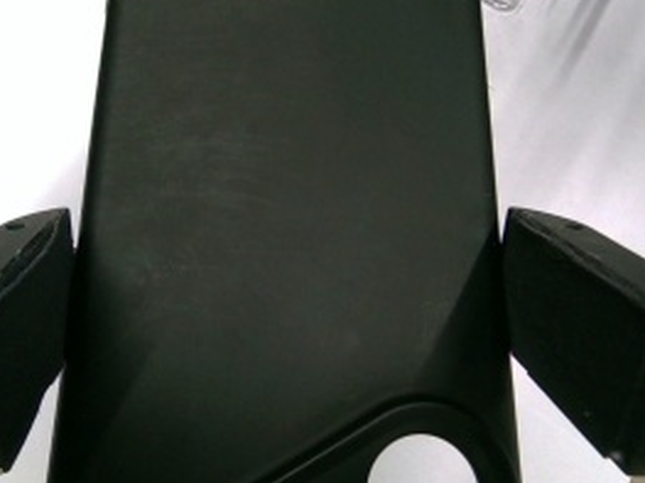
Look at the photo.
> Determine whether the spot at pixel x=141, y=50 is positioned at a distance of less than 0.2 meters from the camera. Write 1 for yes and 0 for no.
1
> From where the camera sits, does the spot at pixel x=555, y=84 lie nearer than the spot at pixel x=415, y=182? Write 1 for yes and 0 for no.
0
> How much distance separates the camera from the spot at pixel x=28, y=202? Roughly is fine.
I'd estimate 0.20 meters.
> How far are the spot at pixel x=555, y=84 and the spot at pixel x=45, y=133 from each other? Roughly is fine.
It's about 0.24 meters.
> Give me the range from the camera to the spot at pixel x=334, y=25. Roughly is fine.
Roughly 0.10 meters from the viewpoint.
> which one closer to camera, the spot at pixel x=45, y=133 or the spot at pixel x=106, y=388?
The spot at pixel x=106, y=388, it seems.
